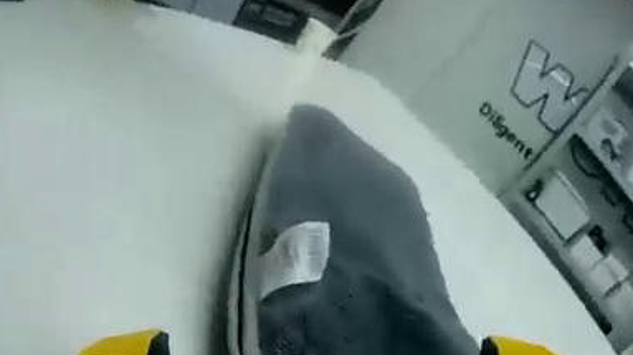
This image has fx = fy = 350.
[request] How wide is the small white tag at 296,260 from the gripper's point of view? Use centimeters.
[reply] 3.6 centimeters
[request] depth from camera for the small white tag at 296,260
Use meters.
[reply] 0.164 meters
